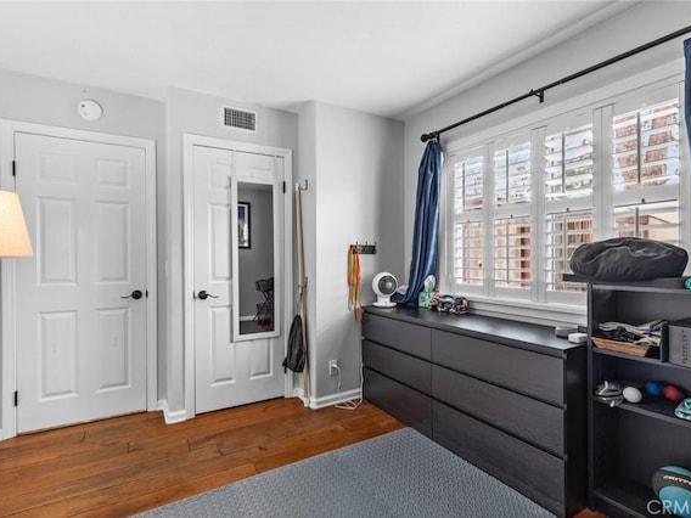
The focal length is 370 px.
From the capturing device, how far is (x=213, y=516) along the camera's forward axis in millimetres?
1756

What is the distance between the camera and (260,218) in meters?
3.19

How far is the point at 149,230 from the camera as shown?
291cm

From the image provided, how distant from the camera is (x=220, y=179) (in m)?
3.00

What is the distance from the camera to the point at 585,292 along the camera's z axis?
2.22m

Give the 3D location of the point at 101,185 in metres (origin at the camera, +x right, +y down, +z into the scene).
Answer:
(-1.87, -0.56, 2.77)

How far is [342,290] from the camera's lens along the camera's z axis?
321 centimetres

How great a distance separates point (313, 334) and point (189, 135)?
1892 millimetres

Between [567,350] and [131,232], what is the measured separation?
3.02 m

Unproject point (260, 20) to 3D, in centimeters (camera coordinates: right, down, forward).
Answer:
(-47, -133, 204)

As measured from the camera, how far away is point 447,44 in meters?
2.32

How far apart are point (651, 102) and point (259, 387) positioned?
326 centimetres

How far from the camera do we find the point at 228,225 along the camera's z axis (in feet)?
9.97

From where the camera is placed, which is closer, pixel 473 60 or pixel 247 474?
pixel 247 474

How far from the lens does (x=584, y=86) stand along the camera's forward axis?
7.27 feet

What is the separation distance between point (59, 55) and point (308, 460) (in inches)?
119

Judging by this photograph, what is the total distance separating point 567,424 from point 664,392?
456mm

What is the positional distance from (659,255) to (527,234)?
94 centimetres

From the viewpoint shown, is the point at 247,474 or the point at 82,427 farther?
the point at 82,427

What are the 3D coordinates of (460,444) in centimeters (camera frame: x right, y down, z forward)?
(71, 116, 233)

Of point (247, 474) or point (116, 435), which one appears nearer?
point (247, 474)
